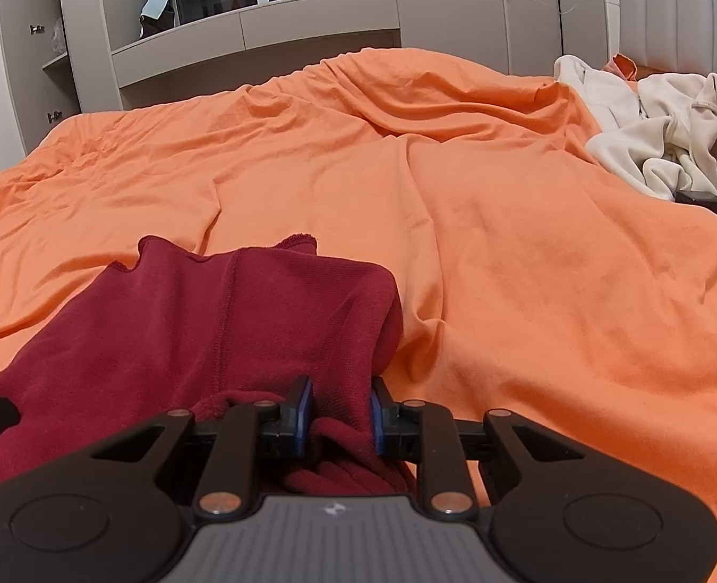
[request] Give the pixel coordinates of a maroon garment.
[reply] (x=205, y=318)
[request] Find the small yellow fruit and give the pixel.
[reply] I can't tell, because I don't see any small yellow fruit.
